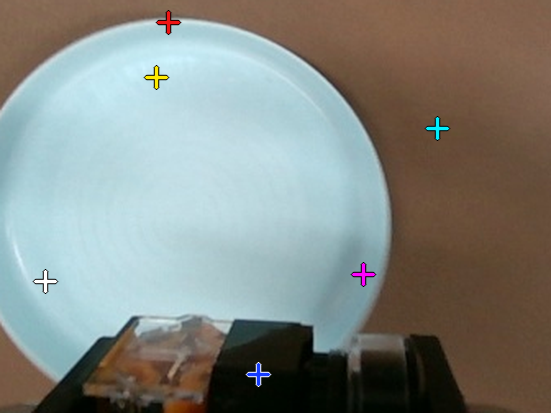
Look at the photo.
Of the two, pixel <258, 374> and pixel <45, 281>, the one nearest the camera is pixel <258, 374>.
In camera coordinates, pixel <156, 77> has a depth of 28.0 centimetres.
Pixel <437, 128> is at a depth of 29.3 centimetres.
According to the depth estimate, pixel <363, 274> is 29.5 centimetres from the camera.
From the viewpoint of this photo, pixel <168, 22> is 26.3 centimetres away.
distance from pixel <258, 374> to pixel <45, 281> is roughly 21.0 centimetres
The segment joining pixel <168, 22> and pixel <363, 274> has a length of 14.2 centimetres.
